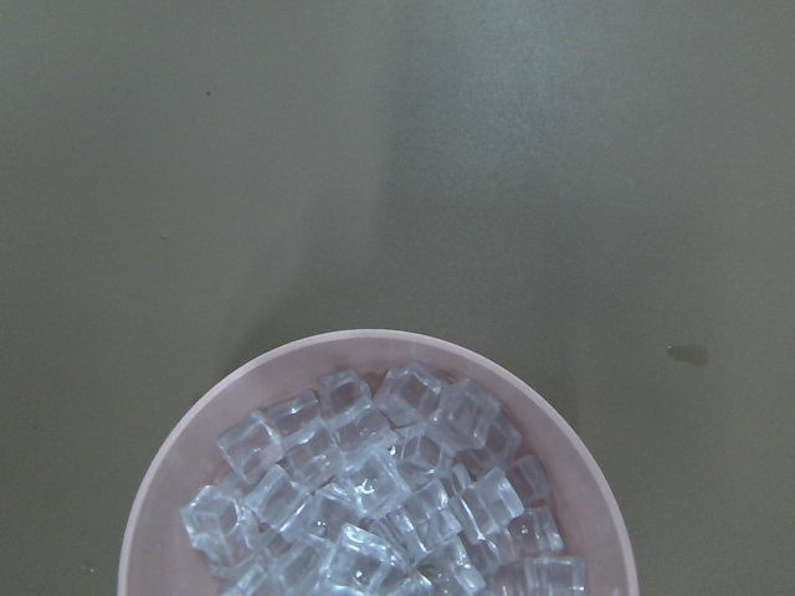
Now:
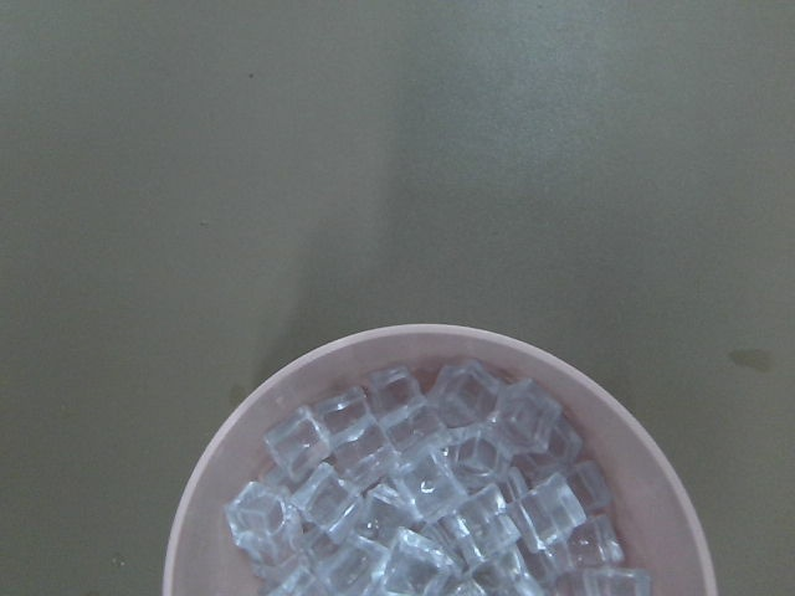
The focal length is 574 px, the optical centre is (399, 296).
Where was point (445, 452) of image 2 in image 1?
[391, 451]
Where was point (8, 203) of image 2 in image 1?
out of view
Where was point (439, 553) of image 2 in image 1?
[383, 547]
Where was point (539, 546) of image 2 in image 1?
[480, 538]
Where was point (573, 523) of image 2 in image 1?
[511, 515]
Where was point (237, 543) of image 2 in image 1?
[194, 544]
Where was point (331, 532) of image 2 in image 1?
[282, 531]
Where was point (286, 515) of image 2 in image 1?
[240, 517]
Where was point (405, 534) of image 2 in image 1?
[349, 530]
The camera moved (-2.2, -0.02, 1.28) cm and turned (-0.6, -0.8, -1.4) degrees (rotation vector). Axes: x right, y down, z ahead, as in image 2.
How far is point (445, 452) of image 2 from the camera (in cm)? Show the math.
Same point in image 1: (391, 451)
Lens distortion: small
With the camera's turn undone = (391, 451) rotated by (0.6, 0.8, 1.4) degrees = (395, 444)
Shift in x = 395 - 445 = -50 px
Pixels from centre = 395 - 399 = -4 px
Depth = (focal length * move right - pixels from centre * move ahead) / shift = (574 * (-2.2) - (-4) * 1.28) / (-50) = (-1262.8 - (-5.12)) / (-50) = -1257.68 / (-50) = 25.2 cm
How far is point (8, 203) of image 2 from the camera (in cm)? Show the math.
Same point in image 1: out of view, so can't triangulate
Depth by eye ≈ 36.0 cm
